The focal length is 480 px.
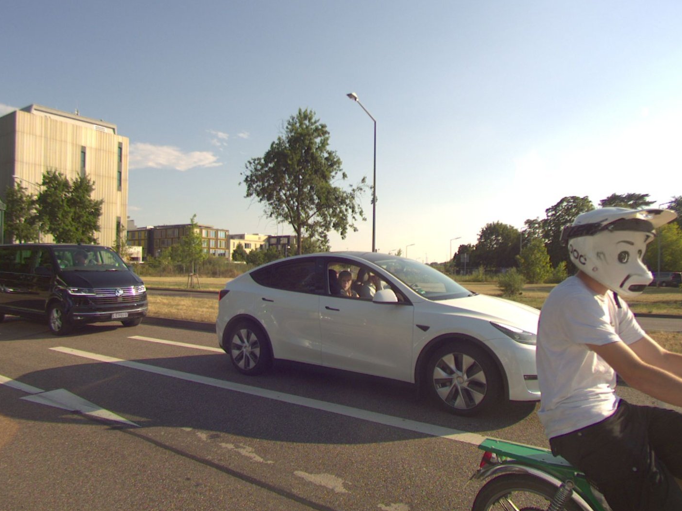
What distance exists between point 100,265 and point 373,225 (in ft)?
55.3

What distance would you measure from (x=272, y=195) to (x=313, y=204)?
3.16 meters

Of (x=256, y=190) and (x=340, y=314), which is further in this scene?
(x=256, y=190)

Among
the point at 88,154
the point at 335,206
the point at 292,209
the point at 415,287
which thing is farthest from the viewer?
the point at 88,154

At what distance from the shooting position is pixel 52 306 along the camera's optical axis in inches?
381

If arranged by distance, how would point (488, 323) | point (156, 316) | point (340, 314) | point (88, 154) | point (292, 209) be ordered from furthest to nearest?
1. point (88, 154)
2. point (292, 209)
3. point (156, 316)
4. point (340, 314)
5. point (488, 323)

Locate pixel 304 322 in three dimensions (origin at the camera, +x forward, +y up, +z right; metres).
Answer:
(5.76, -0.78, -0.44)

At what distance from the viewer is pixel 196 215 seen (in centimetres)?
3495

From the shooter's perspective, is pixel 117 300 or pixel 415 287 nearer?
pixel 415 287

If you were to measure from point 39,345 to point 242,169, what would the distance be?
20020 mm

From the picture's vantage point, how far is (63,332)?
9593mm

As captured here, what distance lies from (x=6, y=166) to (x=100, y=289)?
75862 mm

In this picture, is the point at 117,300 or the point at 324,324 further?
the point at 117,300

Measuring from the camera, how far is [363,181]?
29.0 metres

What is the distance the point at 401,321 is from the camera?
5.03m

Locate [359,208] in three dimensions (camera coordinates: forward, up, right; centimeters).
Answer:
(2937, 281, 113)

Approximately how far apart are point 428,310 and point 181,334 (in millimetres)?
6542

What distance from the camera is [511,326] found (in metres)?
4.47

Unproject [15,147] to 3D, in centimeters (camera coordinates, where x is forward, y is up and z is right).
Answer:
(6791, 1533, -4754)

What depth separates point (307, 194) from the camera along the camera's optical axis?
29.7 m

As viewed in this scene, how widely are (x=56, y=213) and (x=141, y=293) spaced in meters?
39.0

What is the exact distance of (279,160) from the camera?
27.1 meters

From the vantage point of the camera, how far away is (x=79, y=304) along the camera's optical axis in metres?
9.47
